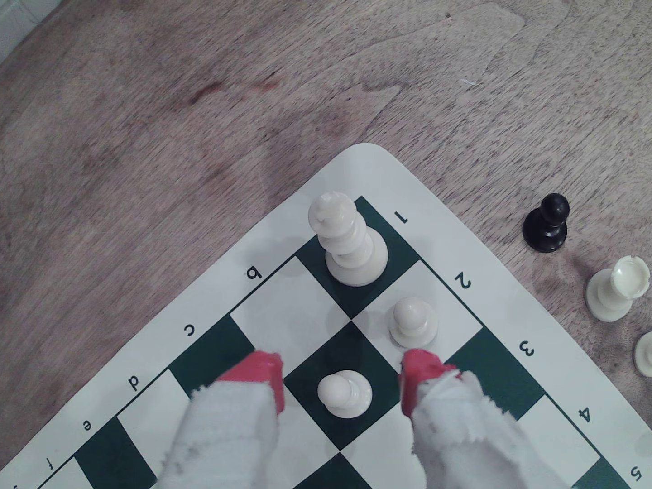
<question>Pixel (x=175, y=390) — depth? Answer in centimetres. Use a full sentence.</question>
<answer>Pixel (x=175, y=390) is at a depth of 22.9 cm.</answer>
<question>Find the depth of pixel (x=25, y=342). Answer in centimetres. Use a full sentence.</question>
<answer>From the viewpoint of this photo, pixel (x=25, y=342) is 25.6 cm away.</answer>
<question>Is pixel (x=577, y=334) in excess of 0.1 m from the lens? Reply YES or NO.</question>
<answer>YES</answer>
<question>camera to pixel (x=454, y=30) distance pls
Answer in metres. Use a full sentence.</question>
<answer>Seen from the camera, pixel (x=454, y=30) lies at a depth of 0.256 m.</answer>
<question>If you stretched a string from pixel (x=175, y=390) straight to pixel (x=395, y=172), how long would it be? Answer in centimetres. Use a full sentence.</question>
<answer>Between pixel (x=175, y=390) and pixel (x=395, y=172), the distance is 13.4 cm.</answer>
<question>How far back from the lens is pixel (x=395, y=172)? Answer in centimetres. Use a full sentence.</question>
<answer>Measured from the camera, pixel (x=395, y=172) is 23.7 cm away.</answer>
